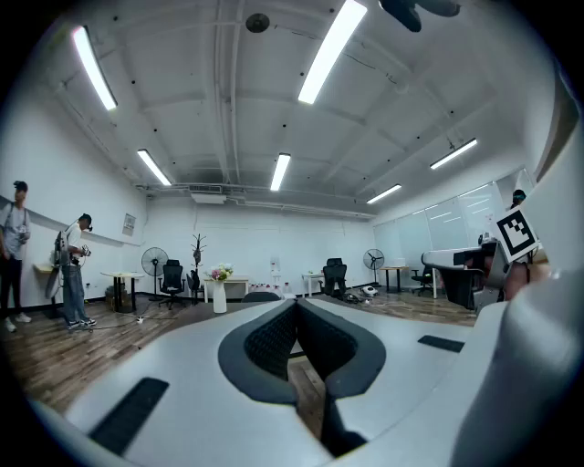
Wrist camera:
**Question:** Which lies at the greater depth: the point at <384, 285> or the point at <217, 117>?
**Answer:** The point at <384, 285>

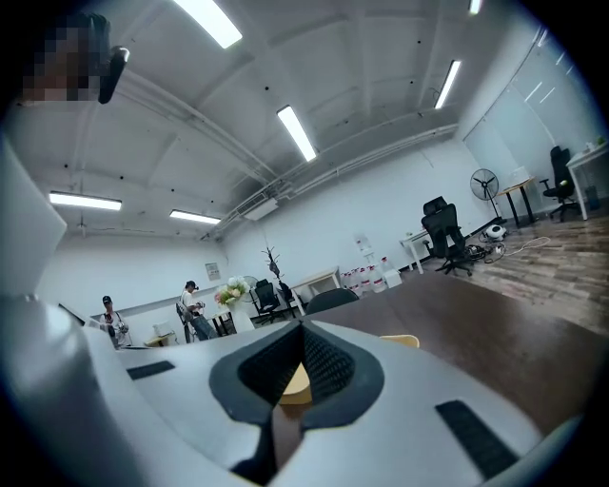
**Question:** Which lies at the greater depth: the point at <431, 316> or the point at <361, 281>?
**Answer:** The point at <361, 281>

